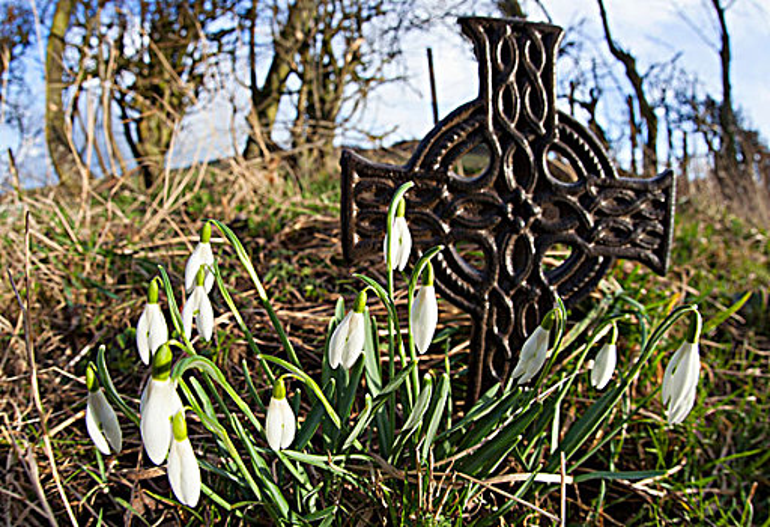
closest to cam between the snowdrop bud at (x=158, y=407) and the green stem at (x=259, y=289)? The snowdrop bud.
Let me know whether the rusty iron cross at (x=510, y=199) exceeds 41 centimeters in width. No.
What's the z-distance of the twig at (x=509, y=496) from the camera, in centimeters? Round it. 29 centimeters.
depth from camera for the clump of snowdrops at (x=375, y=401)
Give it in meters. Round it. 0.29 meters.
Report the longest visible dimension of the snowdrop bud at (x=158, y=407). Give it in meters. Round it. 0.03 meters.
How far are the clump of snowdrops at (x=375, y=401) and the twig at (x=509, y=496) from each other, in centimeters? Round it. 6 centimeters.
